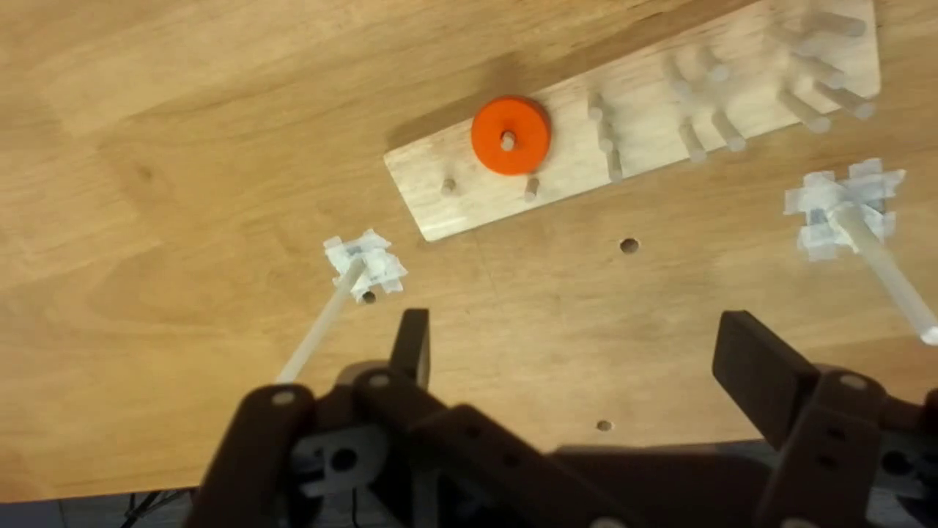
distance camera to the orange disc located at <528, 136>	9.6 inches
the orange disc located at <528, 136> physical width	1.4 inches
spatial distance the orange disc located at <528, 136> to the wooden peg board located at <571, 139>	1.0 inches
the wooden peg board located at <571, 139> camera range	10.1 inches
